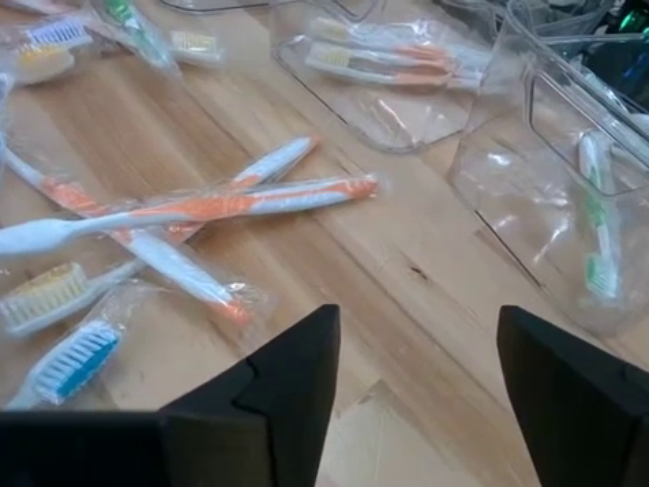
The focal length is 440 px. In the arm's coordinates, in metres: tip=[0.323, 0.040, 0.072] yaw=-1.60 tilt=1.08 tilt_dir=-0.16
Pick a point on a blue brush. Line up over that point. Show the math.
Blue brush: pixel (70, 366)
Going straight down, the gripper lands at: (350, 436)
Error right in the picture ~ -0.102 m
Error up in the picture ~ 0.011 m
Picture right, in the arm's axes = (cos(yaw), sin(yaw)) = (cos(-1.60), sin(-1.60)) = (-0.029, -1.000)
Picture up, in the arm's axes = (-sin(yaw), cos(yaw)) = (1.000, -0.029)
Move = error right * picture right + error up * picture up = -0.102 * (-0.029, -1.000) + 0.011 * (1.000, -0.029) = (0.014, 0.102) m
New position = tip + move = (0.323, 0.040) + (0.014, 0.102) = (0.337, 0.142) m
Length of the move = sqrt(0.014**2 + 0.102**2) = 0.103 m
Already lined up (within 0.02 m)? 0.103 >= 0.02, so no
